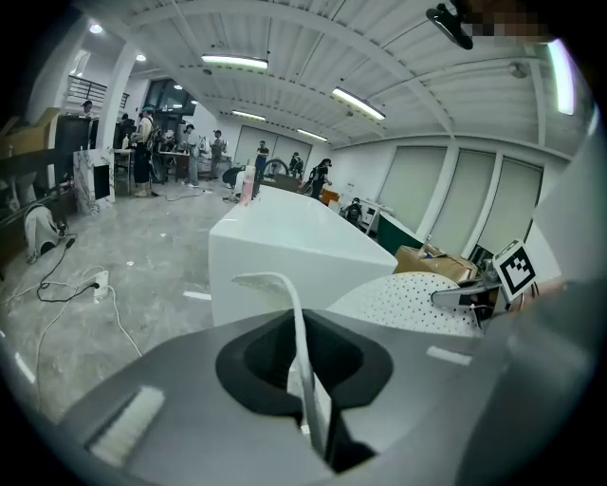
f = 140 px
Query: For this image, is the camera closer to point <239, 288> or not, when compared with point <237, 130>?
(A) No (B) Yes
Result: (B)
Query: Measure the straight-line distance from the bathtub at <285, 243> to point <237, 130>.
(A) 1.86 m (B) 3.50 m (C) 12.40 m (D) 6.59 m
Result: (D)
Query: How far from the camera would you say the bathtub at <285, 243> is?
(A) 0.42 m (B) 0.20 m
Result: (A)
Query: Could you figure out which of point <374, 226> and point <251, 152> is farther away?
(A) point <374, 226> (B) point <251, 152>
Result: (B)
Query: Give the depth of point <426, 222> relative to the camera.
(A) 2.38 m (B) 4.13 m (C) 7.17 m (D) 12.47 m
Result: (A)
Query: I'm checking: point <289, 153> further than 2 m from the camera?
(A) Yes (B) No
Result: (A)
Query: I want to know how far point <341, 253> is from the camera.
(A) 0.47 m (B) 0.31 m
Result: (A)
